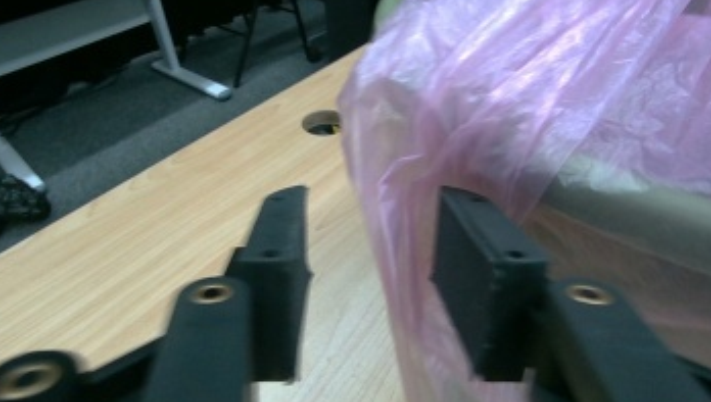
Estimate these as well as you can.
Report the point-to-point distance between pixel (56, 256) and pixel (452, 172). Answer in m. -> 0.35
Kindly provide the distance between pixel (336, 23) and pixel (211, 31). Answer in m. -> 1.04
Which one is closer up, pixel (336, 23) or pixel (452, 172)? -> pixel (452, 172)
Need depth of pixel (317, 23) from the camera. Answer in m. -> 2.29
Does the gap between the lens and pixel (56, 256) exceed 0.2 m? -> Yes
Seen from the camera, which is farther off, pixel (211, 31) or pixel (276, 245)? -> pixel (211, 31)
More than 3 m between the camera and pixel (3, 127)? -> No
